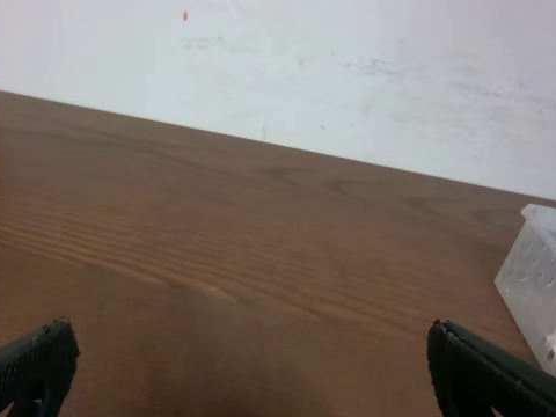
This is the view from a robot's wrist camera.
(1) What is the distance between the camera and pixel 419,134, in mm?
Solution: Roughly 579 mm.
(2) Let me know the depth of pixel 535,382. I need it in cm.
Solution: Roughly 6 cm.
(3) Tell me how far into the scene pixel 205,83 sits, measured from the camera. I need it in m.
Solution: Roughly 0.57 m.
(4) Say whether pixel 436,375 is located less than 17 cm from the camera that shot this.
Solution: Yep.
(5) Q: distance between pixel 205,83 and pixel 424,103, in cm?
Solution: Roughly 32 cm.
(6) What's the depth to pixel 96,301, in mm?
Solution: Roughly 289 mm.
